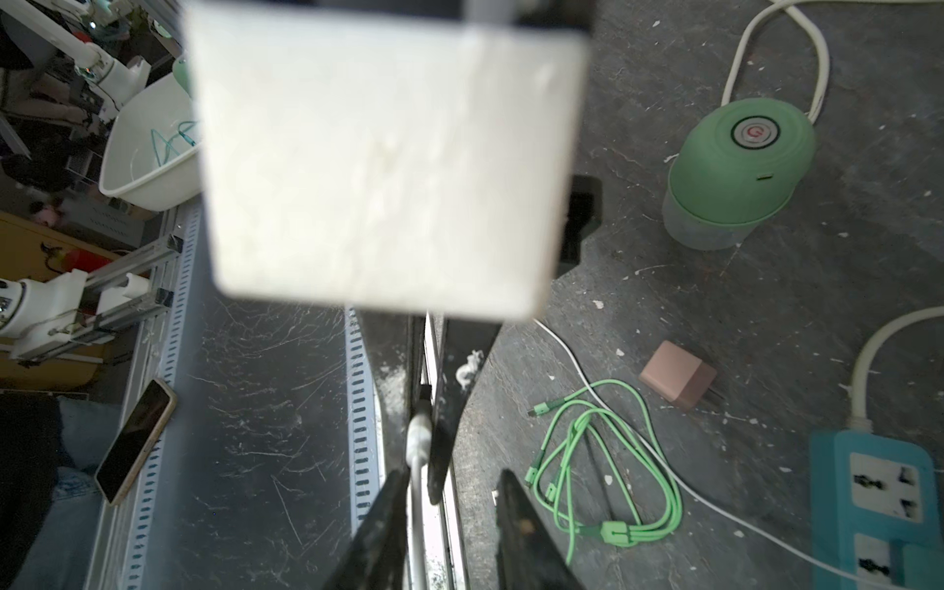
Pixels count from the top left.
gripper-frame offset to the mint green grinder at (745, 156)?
right: 0.215 meters, then up: 0.065 meters, then forward: 0.203 meters

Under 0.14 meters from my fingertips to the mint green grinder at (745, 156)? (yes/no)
no

